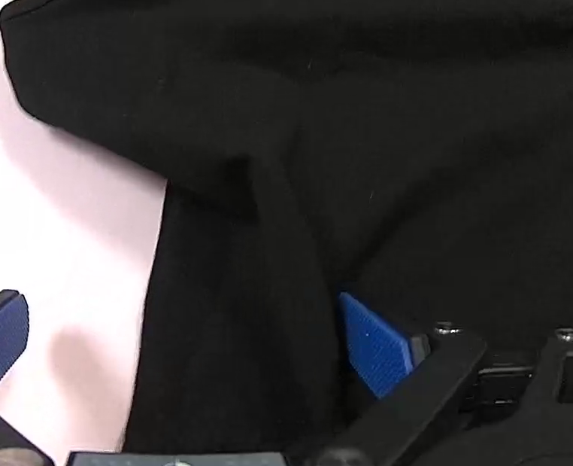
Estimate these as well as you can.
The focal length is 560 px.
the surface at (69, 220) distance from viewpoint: 17.8cm
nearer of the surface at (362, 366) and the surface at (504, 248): the surface at (362, 366)
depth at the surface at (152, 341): 15.7cm
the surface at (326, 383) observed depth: 14.8cm
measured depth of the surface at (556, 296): 16.2cm
